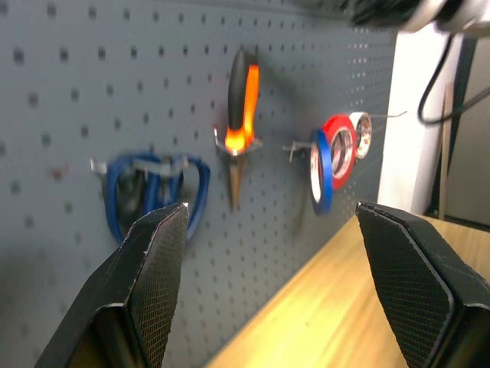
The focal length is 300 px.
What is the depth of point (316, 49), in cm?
40.0
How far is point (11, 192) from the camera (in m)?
0.185
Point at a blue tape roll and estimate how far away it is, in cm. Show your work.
Location: (318, 192)
Edge pixels: (321, 129), (321, 214)
Size in the image = 214 - 129 = 85 px
True size ≈ 11.7 cm
Depth = focal length * true size / size in the image = 300 * 11.7 / 85 = 41.3 cm
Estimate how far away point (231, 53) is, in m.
0.290
